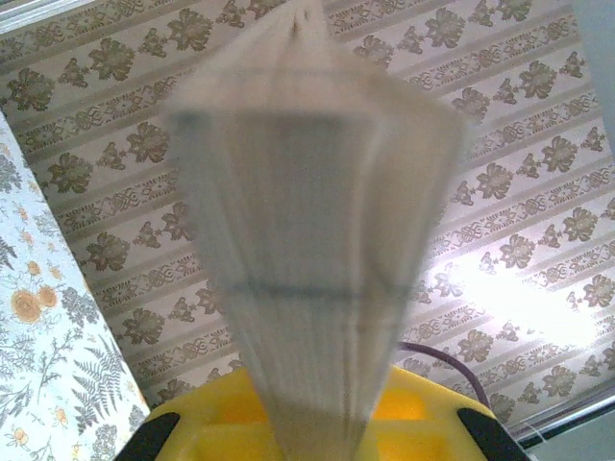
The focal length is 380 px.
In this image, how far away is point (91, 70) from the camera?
1.951 feet

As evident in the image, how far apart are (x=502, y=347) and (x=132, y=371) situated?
687 millimetres

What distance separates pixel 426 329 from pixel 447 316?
4.7cm

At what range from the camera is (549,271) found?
2.333 ft

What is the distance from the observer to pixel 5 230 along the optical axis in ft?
1.464

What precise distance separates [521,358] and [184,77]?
31.67 inches

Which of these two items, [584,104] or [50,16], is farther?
[584,104]

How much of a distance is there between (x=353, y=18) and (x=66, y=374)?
669mm

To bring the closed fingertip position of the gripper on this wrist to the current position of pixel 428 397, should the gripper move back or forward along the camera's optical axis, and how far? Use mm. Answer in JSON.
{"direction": "back", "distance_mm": 27}

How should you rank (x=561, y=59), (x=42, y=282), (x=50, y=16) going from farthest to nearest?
(x=561, y=59)
(x=50, y=16)
(x=42, y=282)

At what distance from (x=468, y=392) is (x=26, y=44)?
3.207 feet

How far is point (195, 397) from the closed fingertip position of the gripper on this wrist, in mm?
34

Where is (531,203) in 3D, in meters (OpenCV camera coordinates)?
(0.412, -0.052, 0.693)

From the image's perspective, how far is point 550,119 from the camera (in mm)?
678

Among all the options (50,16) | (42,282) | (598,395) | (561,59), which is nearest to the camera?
(42,282)

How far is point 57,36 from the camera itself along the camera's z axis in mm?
585

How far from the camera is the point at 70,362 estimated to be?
0.465m

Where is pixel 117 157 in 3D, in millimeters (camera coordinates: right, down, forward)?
(-317, -122, 611)

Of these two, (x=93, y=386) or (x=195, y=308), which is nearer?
(x=93, y=386)

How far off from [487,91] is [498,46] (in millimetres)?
80

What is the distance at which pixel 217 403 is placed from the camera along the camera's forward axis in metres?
0.068

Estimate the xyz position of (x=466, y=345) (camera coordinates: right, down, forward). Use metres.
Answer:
(0.298, 0.218, 0.711)

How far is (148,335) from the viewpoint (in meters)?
0.644

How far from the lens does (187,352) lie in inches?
25.76

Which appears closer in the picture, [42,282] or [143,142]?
[42,282]

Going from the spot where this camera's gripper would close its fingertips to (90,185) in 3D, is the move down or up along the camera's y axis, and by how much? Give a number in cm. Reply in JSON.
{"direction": "up", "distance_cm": 10.9}

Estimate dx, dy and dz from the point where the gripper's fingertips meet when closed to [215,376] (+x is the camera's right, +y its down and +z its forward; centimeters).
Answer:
(-17.1, 22.4, 57.0)
